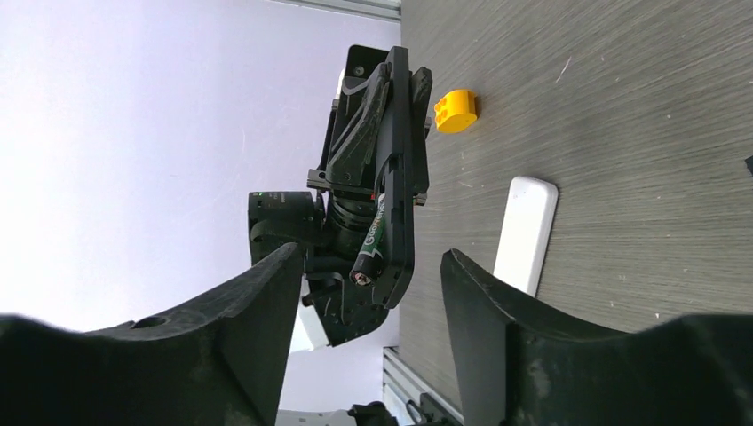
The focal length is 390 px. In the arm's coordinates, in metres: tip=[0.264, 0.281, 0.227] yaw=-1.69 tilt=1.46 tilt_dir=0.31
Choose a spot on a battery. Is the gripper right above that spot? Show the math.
Battery: pixel (369, 261)
Spot straight below the gripper: (370, 257)
Offset right in the picture: about 0.003 m
Offset up in the picture: about -0.002 m
Picture right, in the arm's axes = (cos(yaw), sin(yaw)) = (cos(-1.69), sin(-1.69)) = (-0.119, -0.993)
Picture up, in the arm's axes = (-sin(yaw), cos(yaw)) = (0.993, -0.119)
Move = offset right * picture right + offset up * picture up = 0.003 * (-0.119, -0.993) + (-0.002) * (0.993, -0.119) = (-0.002, -0.003) m
Goal = tip + move = (0.264, 0.281) + (-0.002, -0.003) = (0.262, 0.278) m
Distance to move = sqrt((-0.002)^2 + (-0.003)^2) = 0.004 m
Lined up (within 0.02 m)? 0.004 < 0.02, so yes
